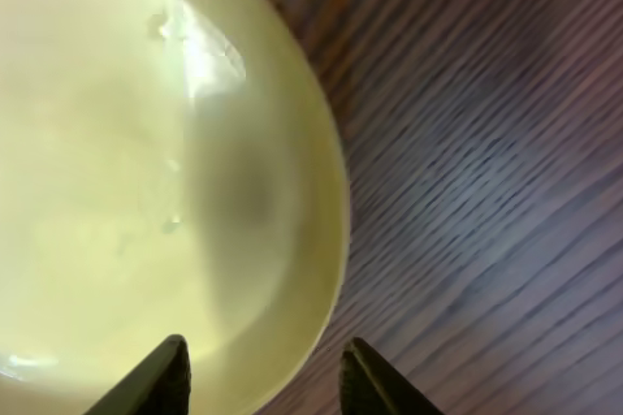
Measured against the claw, the plate located at x=100, y=185 lies left.
Relative to the camera, the plate located at x=100, y=185 sits at a depth of 12.8 cm.
To line the gripper up with the plate located at x=100, y=185 in its own frame, it must move 2.3 cm up.
